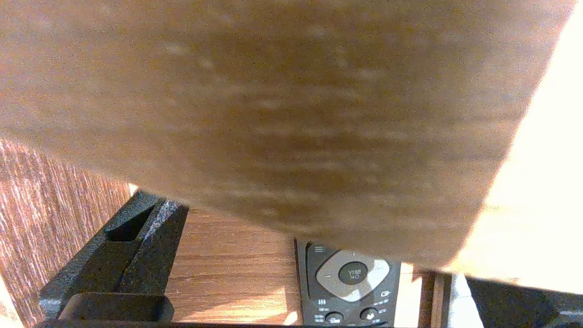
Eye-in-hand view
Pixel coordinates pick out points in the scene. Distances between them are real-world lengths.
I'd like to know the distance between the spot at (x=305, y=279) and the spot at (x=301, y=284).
5mm
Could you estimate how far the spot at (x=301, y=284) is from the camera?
151mm
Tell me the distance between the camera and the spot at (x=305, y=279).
148mm
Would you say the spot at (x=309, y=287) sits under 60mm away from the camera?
nope
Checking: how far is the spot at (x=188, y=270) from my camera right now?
167mm
